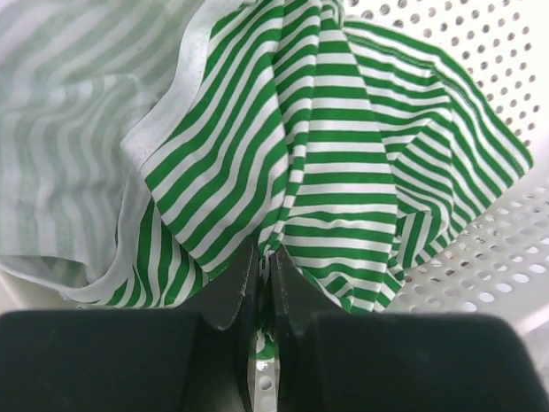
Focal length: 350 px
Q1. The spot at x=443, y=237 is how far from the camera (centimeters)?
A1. roughly 22.2 cm

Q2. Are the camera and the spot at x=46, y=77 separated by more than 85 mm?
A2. yes

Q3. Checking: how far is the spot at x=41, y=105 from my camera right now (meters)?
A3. roughly 0.150 m

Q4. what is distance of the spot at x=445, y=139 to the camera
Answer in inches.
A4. roughly 8.3 in

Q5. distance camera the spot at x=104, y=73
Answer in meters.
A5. roughly 0.163 m

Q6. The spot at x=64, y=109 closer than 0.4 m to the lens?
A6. yes

